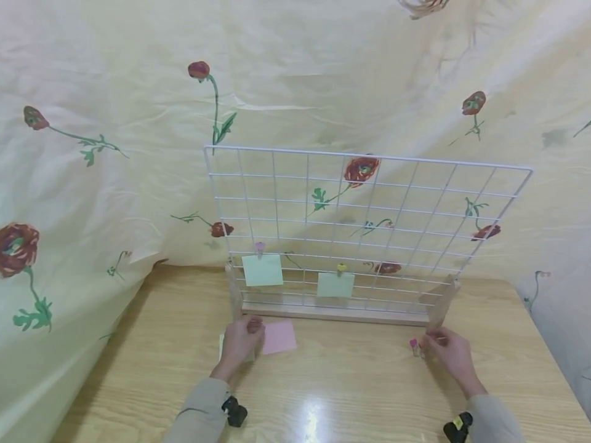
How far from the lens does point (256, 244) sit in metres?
0.58

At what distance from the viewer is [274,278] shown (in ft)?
1.97

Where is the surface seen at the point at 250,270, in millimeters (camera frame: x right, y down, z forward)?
(-92, 111, 597)

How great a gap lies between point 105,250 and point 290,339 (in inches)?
17.14

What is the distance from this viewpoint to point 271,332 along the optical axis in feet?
2.25

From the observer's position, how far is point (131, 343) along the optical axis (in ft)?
2.21

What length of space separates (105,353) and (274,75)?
2.352 feet

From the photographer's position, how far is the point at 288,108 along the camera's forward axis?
0.43 metres

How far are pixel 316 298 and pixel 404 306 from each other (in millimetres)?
211

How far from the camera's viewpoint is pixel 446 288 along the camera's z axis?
0.58 m

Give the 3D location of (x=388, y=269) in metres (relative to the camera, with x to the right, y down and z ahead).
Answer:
(0.246, 0.142, 0.760)

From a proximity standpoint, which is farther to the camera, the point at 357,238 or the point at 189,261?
the point at 189,261

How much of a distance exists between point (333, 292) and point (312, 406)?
0.789 ft

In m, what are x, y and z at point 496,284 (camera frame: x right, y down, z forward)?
(0.539, 0.188, 0.753)

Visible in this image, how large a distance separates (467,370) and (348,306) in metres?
0.27

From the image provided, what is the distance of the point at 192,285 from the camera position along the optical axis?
79.0cm

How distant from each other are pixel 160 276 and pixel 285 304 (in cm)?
36.3

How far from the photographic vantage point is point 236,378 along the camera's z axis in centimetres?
61.7

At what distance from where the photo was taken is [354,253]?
0.75m
